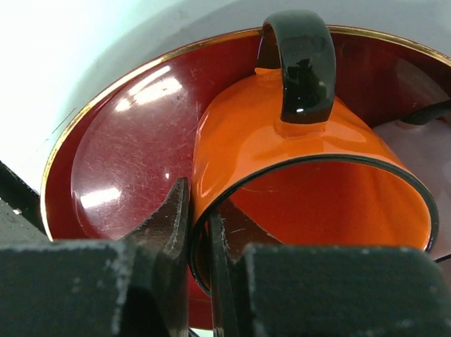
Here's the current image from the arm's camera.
If this photo were rotated 360 degrees, which side would the black handle at (300, 65) be on, right or left?
right

Would turning the camera to the right make the dark red plate at (128, 171) drift toward the edge of the frame?
yes

